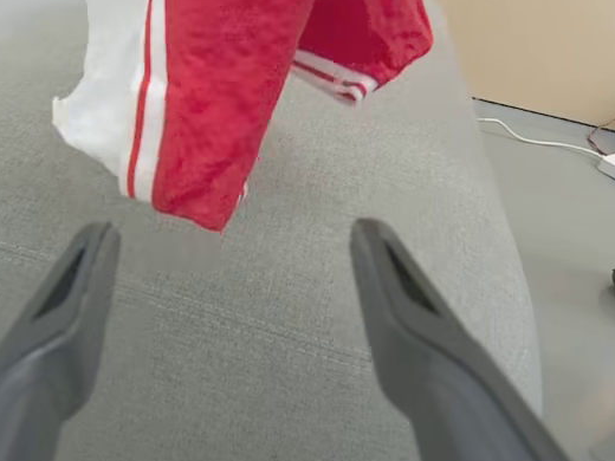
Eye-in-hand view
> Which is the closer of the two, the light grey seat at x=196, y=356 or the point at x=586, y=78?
The light grey seat at x=196, y=356 is nearer the lens.
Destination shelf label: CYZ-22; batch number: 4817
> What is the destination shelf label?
The destination shelf label is CYZ-22.
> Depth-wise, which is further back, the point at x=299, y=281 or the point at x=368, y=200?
The farther one is the point at x=368, y=200.
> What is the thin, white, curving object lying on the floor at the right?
A white cable
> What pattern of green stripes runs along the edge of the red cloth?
The stripes along the edge of the red cloth are white and red, not green.
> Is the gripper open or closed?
The gripper is open.
